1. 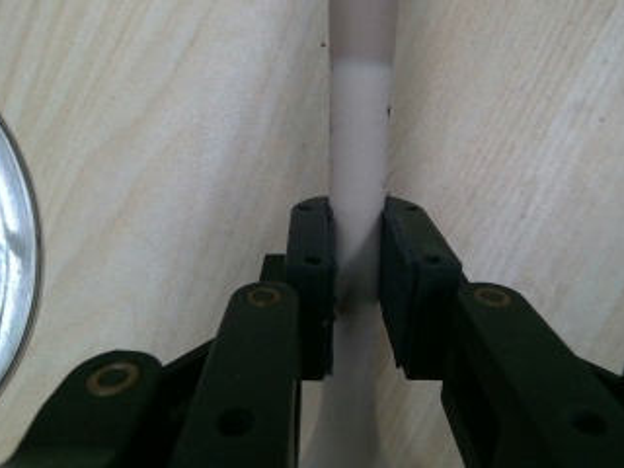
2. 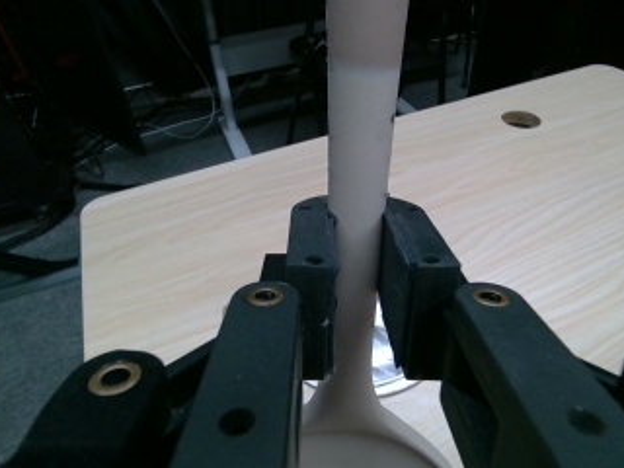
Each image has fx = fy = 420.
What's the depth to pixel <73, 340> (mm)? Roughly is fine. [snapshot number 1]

Around 135 mm.

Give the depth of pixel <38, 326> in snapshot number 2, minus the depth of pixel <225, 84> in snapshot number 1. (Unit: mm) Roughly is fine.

992 mm.

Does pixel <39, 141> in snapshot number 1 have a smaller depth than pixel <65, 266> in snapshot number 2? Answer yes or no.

Yes.

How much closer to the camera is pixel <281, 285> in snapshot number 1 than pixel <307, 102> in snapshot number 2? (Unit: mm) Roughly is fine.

1736 mm.

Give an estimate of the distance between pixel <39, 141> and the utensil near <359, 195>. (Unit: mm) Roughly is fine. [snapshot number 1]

Around 106 mm.

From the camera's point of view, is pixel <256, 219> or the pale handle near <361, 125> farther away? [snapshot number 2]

Pixel <256, 219>.

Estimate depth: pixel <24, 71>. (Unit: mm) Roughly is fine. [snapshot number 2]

Around 1582 mm.

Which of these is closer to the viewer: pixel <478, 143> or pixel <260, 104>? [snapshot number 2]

Pixel <478, 143>.

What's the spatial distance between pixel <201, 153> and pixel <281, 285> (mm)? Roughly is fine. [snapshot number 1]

Around 66 mm.

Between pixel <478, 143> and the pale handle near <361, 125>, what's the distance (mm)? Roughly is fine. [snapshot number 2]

Around 476 mm.

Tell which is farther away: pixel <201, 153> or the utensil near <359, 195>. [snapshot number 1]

Pixel <201, 153>.

